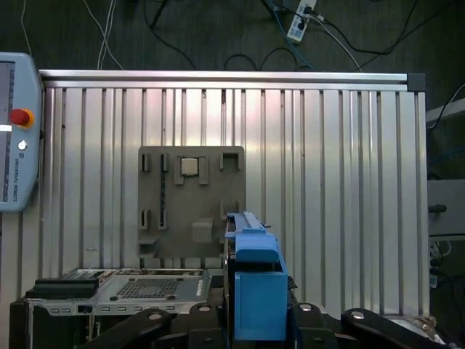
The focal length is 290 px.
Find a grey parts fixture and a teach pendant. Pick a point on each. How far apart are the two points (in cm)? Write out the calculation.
Grey parts fixture: at (190, 203), depth ≈ 56.4 cm
Teach pendant: at (14, 131), depth ≈ 52.8 cm
Offset across the image ≈ 35.0 cm
Depth offset = 56.4 − 52.8 = 3.6 cm
Distance = √(offset across the image² + depth offset²) = √(35.0² + 3.6²) = 35.2 cm
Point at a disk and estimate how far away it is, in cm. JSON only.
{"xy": [252, 251], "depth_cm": 11.6}
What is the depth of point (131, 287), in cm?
45.3
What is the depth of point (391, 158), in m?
0.587
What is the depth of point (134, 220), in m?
0.568
